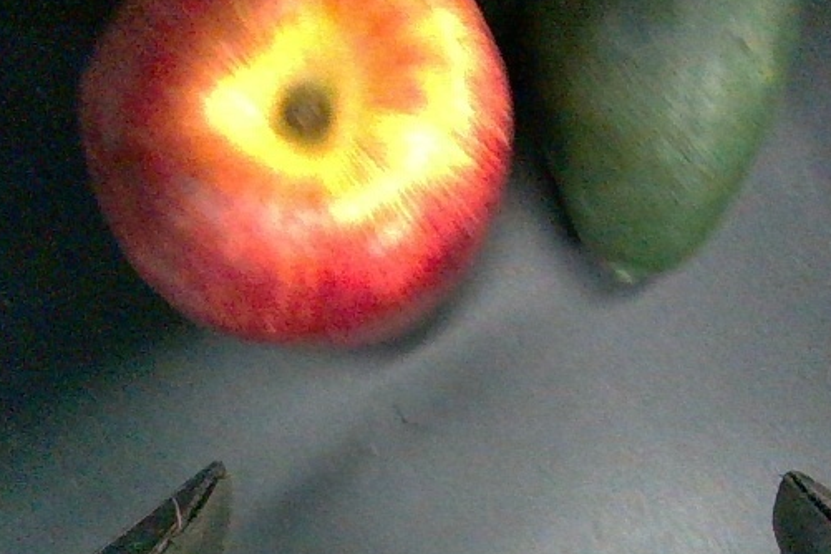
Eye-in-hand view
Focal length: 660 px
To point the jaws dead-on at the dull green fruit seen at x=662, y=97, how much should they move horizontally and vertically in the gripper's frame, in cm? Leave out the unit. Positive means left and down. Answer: [-3.2, -4.8]
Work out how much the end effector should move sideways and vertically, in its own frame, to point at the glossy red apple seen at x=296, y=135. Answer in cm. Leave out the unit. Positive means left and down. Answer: [3.1, -4.7]
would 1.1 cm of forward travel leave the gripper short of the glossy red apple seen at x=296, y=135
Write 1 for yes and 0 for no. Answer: 1
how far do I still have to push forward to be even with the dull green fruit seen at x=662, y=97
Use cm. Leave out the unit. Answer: 5.3
